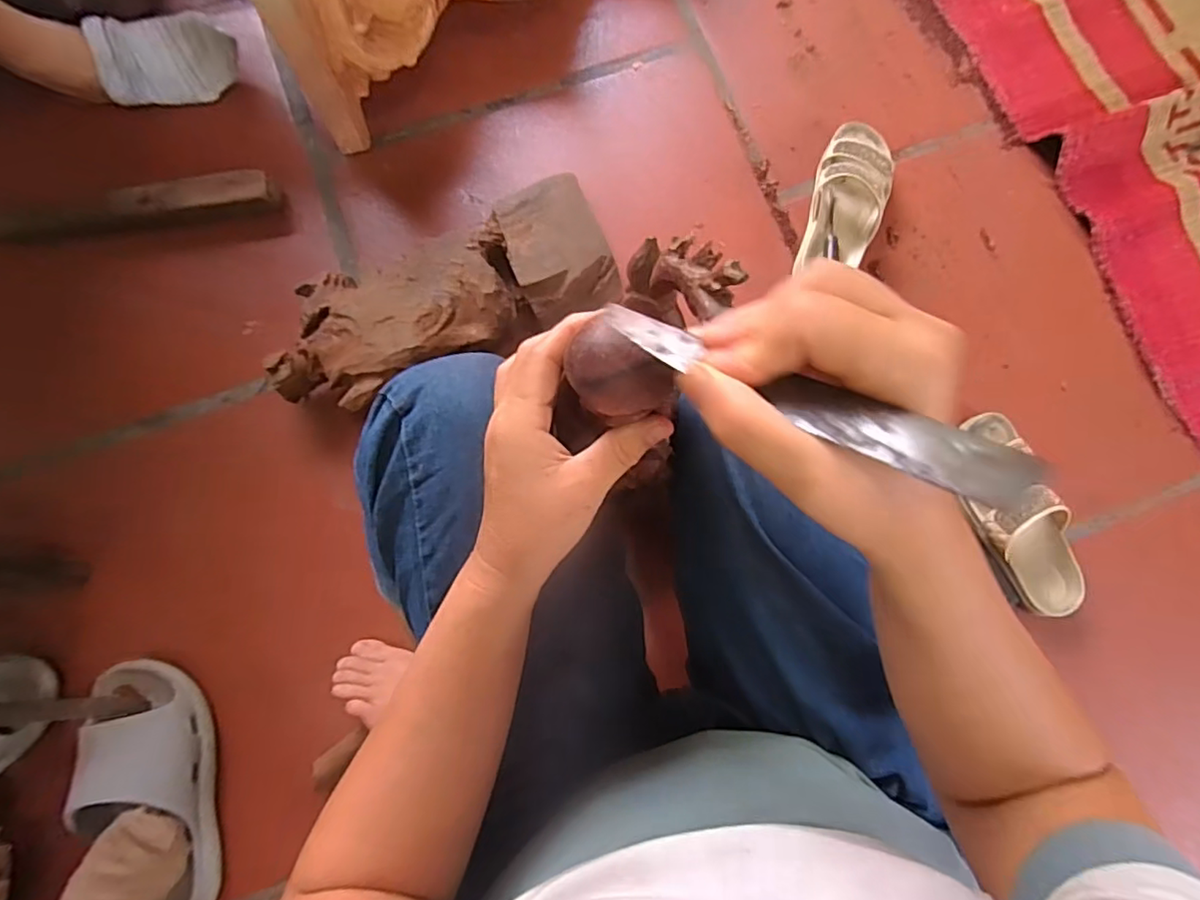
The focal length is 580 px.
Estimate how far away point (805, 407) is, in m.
0.196
